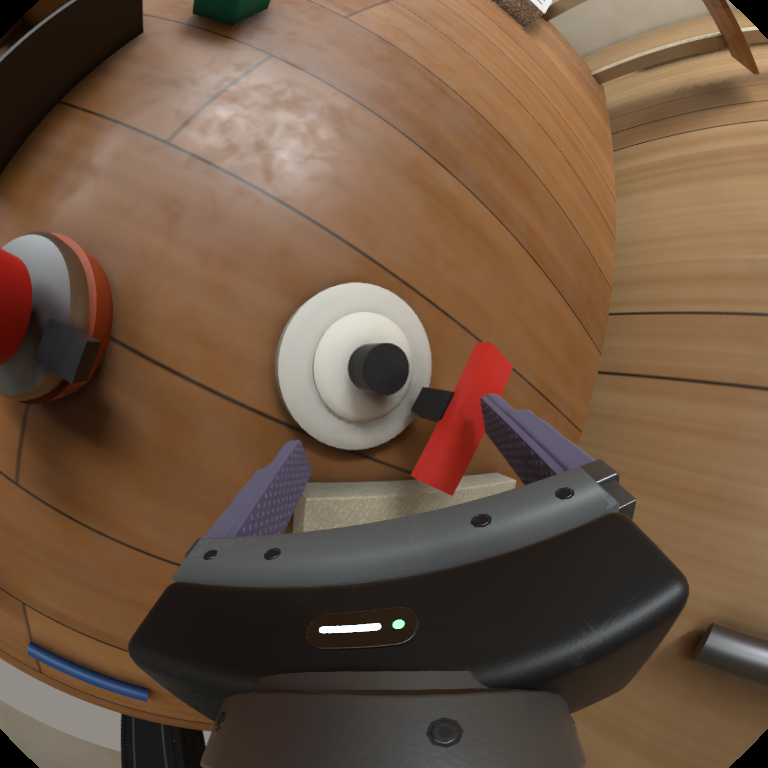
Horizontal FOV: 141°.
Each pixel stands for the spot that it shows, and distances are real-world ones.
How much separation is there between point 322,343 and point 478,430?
0.116 metres

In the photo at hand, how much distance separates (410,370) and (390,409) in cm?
3.2

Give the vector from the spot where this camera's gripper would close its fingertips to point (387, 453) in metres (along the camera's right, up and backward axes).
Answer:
(-0.002, -0.025, -0.068)

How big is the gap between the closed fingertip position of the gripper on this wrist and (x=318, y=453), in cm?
7.0

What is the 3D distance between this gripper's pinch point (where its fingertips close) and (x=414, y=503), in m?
0.081

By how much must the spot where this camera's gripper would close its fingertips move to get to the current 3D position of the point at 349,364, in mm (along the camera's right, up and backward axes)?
(-28, 44, -16)

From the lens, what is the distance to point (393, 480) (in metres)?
0.256

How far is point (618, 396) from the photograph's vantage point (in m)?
0.464

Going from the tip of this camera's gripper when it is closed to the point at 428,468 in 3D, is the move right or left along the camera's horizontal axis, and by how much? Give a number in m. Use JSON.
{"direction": "right", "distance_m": 0.021}

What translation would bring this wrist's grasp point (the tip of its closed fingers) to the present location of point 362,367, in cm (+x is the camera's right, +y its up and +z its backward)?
(-1.8, 4.2, 0.2)

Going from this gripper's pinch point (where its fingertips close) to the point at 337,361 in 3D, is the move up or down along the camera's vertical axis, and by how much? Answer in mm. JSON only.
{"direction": "up", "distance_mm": 46}

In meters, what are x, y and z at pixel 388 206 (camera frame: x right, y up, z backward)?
(0.004, 0.148, -0.231)

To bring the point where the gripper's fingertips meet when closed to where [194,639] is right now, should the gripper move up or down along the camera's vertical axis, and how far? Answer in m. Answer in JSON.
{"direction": "down", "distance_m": 0.018}

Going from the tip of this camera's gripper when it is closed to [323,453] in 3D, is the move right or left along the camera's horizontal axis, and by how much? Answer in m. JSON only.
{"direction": "left", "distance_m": 0.050}

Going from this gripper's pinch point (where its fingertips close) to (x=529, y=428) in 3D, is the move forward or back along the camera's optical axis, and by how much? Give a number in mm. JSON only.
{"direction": "back", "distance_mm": 65}

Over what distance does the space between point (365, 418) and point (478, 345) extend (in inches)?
3.63

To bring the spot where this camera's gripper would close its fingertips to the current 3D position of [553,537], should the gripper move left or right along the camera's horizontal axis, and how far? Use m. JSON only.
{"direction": "right", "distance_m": 0.027}

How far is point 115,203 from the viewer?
0.430ft

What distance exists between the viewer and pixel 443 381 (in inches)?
10.72

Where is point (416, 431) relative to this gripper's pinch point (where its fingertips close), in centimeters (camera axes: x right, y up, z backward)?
(2.2, -0.9, -8.0)
